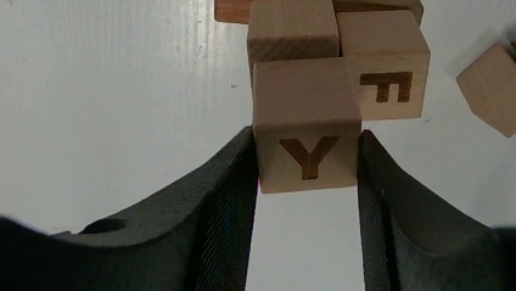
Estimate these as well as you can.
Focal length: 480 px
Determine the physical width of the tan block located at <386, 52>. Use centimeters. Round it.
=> 3 cm
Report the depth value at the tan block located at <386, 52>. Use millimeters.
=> 160 mm
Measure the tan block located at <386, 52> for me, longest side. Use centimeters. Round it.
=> 4 cm
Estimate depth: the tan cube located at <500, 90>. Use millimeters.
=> 232 mm
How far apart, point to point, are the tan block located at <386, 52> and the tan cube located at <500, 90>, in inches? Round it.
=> 4 in
